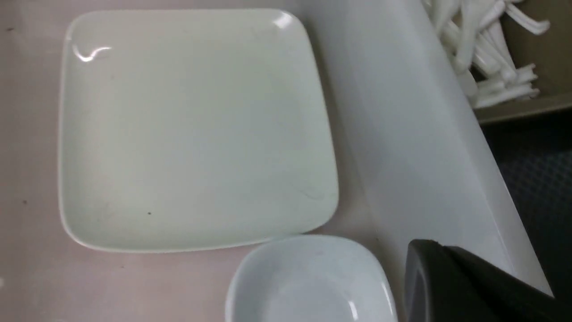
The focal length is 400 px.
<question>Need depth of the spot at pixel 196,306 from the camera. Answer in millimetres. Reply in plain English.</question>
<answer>It's roughly 335 millimeters from the lens.</answer>
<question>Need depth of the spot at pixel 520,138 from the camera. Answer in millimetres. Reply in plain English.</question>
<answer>It's roughly 438 millimeters from the lens.</answer>
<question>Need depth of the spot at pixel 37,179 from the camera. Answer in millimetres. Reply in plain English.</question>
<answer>It's roughly 353 millimeters from the lens.</answer>
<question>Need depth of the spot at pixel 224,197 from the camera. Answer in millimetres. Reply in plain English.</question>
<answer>It's roughly 361 millimeters from the lens.</answer>
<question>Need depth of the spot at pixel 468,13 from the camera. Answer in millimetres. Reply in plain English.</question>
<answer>It's roughly 407 millimeters from the lens.</answer>
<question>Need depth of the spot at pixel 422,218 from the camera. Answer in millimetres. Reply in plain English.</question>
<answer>It's roughly 311 millimeters from the lens.</answer>
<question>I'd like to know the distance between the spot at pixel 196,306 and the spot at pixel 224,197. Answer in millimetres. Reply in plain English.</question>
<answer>It comes to 93 millimeters.</answer>
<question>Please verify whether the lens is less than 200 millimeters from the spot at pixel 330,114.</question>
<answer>No</answer>
